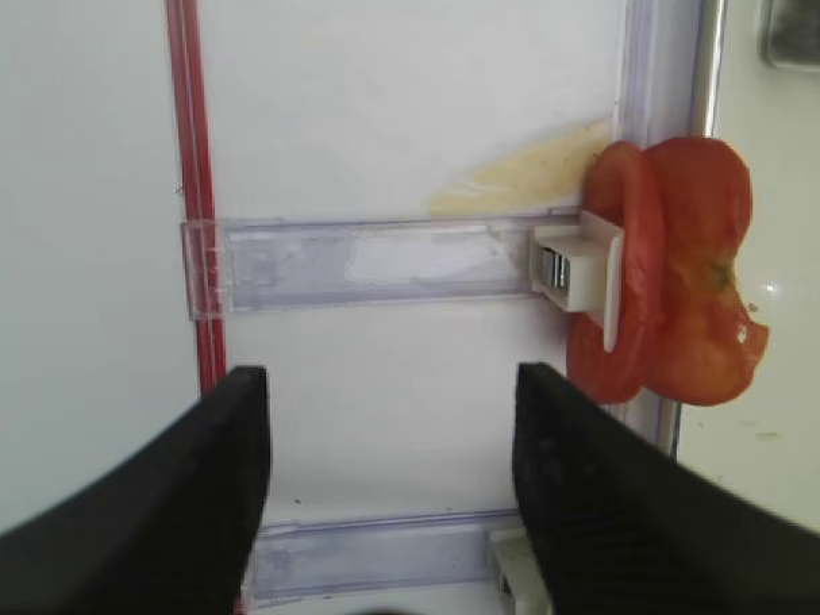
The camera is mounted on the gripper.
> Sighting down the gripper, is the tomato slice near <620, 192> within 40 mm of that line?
no
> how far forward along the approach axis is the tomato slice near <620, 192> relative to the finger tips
116 mm ahead.
